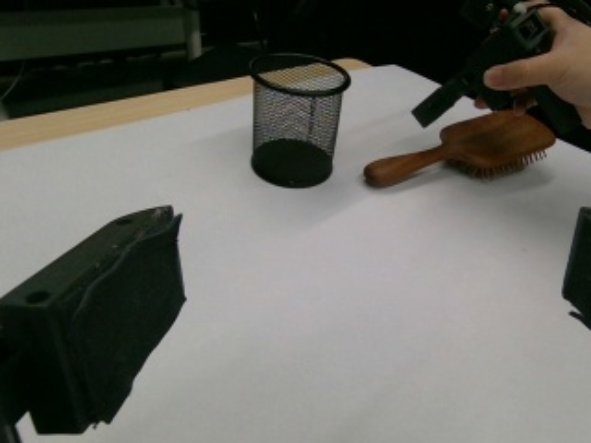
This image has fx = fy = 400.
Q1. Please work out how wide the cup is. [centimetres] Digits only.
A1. 7.5

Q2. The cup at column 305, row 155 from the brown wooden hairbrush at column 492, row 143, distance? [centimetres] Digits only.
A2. 21.5

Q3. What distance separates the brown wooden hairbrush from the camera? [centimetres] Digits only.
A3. 44.4

